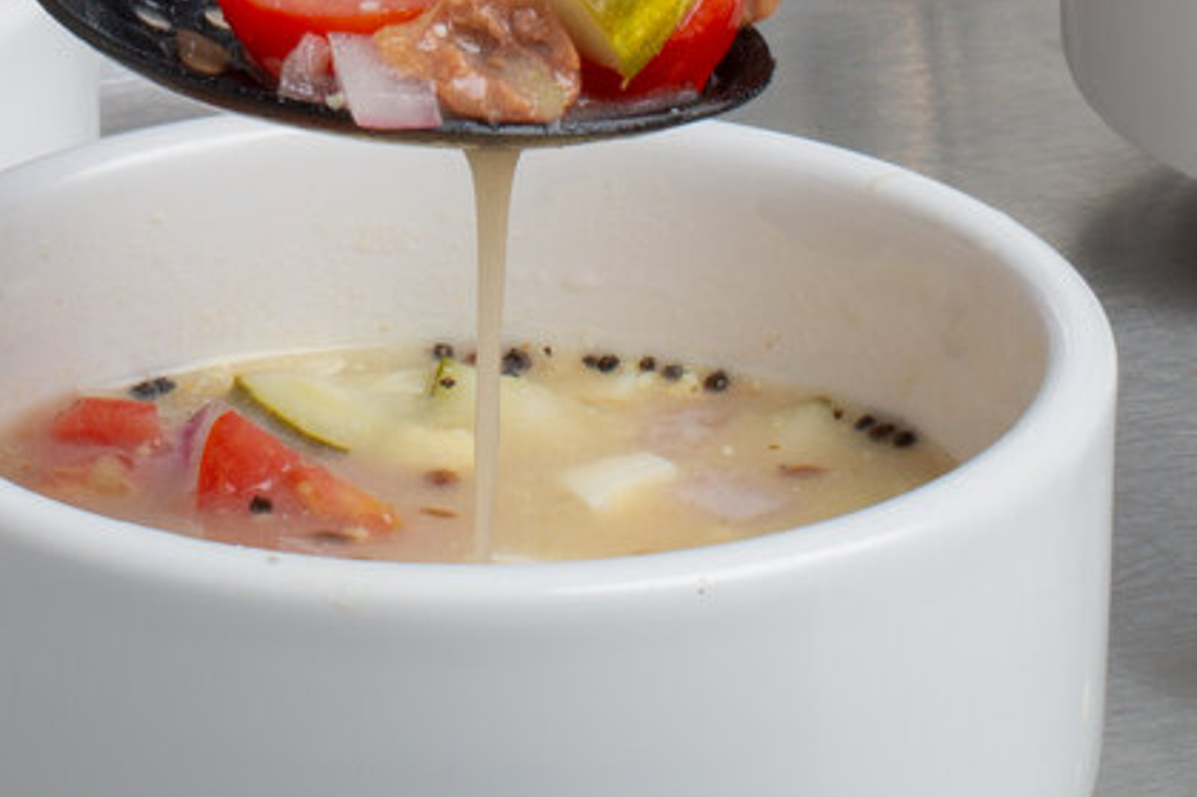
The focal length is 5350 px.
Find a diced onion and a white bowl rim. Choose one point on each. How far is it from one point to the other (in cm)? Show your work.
Diced onion: pixel (381, 87), depth: about 52.5 cm
White bowl rim: pixel (452, 587), depth: about 46.5 cm
Gap in the image plane: about 4.3 cm
Depth gap = 52.5 - 46.5 = 6.0 cm
Total distance = sqrt(gap in the image plane^2 + depth gap^2) = sqrt(4.3^2 + 6.0^2) = 7.4 cm
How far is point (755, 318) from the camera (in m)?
0.574
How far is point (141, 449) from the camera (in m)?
0.556
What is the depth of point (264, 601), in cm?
46.7
